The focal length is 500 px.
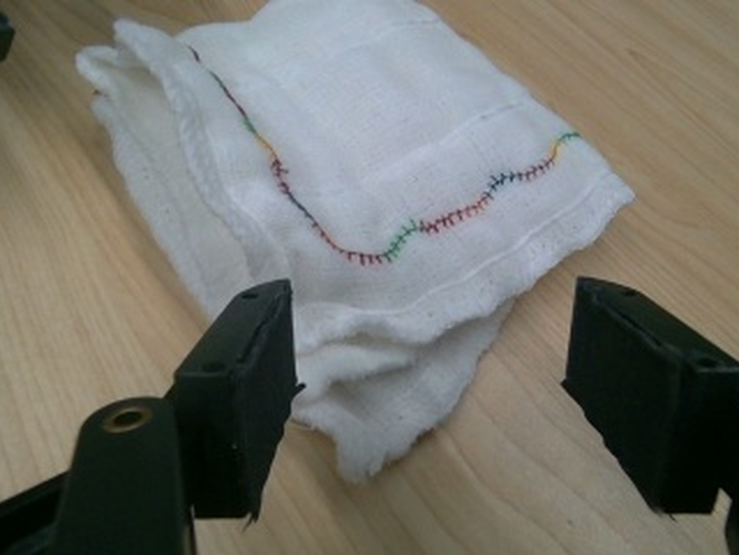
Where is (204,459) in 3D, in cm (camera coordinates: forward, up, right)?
(6.7, -2.4, -2.2)

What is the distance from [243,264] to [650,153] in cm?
16.9

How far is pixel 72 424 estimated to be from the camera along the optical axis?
133 mm

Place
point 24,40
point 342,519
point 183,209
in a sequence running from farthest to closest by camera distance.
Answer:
point 24,40, point 183,209, point 342,519

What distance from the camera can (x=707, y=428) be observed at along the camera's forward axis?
2.59 inches

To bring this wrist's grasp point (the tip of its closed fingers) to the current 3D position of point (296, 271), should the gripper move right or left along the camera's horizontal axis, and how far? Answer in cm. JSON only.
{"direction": "left", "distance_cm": 3.2}

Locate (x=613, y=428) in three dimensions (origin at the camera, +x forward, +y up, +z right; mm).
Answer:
(82, -25, 41)

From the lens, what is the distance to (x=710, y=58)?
0.235 m

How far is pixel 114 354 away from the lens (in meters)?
0.143

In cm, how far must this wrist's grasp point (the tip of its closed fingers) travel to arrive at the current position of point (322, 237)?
3.9

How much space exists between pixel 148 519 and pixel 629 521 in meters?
0.128

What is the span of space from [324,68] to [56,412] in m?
0.128

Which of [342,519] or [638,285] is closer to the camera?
[342,519]

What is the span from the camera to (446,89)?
16.2 centimetres

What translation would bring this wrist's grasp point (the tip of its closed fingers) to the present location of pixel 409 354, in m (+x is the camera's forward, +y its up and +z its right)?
(0.024, -0.014, -0.002)

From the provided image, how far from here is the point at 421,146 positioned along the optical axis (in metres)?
0.154

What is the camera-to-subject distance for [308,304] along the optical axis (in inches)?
5.33

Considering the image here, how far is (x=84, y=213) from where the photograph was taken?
16.6cm

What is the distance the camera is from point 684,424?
0.066 meters

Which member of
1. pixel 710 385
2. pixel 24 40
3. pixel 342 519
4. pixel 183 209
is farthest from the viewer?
pixel 24 40

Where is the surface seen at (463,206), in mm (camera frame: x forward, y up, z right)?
(148, 21, 28)

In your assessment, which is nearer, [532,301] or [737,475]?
[737,475]

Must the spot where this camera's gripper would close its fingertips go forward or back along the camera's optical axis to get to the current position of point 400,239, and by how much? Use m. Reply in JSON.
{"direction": "forward", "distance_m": 0.030}

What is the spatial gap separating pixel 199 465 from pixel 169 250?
10.1cm

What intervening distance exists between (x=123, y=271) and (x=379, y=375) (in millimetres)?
85

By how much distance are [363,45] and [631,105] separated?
4.91 inches

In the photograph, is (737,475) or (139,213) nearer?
(737,475)
